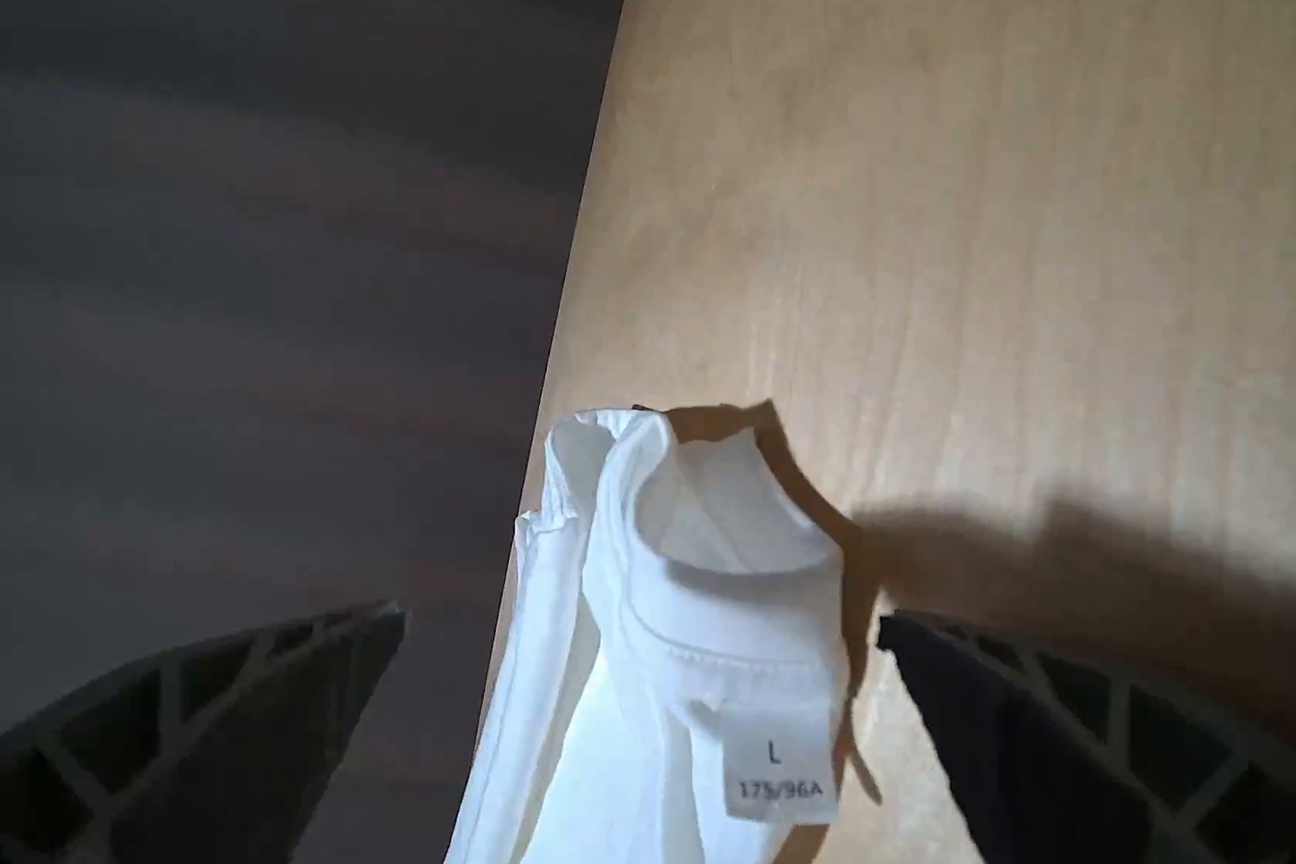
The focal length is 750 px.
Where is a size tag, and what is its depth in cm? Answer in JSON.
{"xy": [775, 754], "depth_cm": 14.1}
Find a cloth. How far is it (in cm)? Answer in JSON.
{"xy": [679, 594], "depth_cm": 14.8}
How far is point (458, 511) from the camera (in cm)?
91.9
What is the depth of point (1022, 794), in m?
0.075
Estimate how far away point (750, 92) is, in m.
0.234
